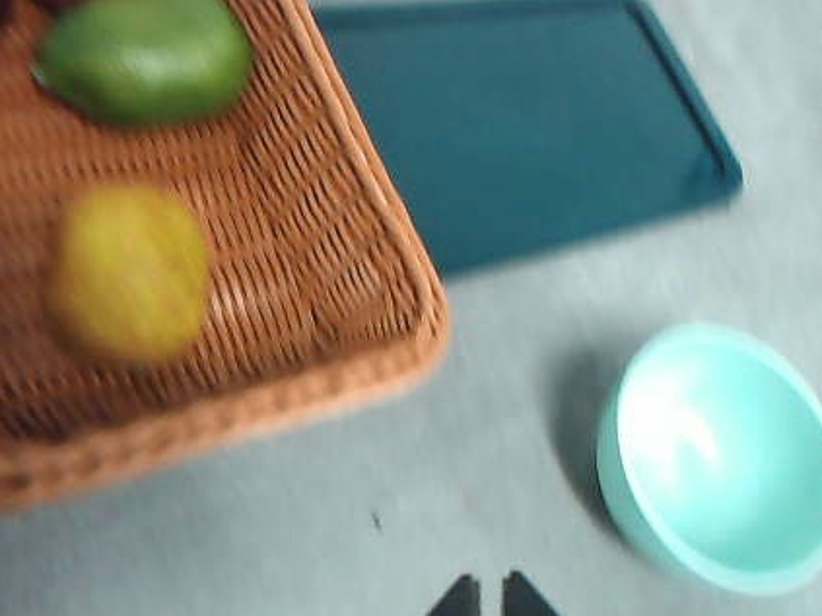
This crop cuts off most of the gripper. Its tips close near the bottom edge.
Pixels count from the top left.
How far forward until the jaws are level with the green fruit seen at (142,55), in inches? 10.3
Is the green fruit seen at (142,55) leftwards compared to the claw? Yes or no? yes
